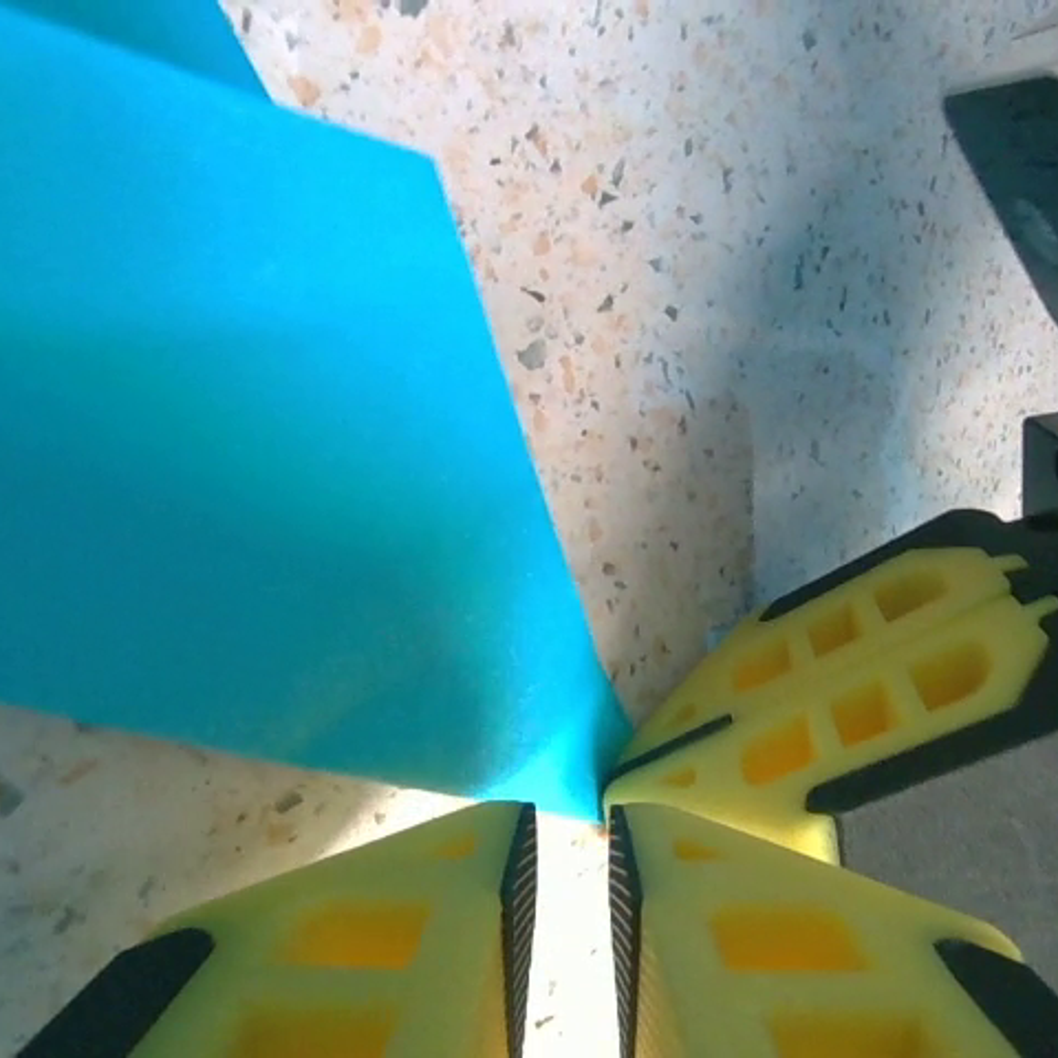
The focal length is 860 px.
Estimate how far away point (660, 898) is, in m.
0.068
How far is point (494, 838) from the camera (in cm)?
7.9
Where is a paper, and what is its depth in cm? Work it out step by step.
Position in the image: (188, 397)
Opposite edges: (241, 49), (241, 752)
Apparent span = 752 − 49 = 703 px
Physical span ≈ 6.6 cm
Distance = focal length × physical span / apparent span = 860 × 6.6 / 703 = 8.1 cm
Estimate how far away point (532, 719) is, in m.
0.114
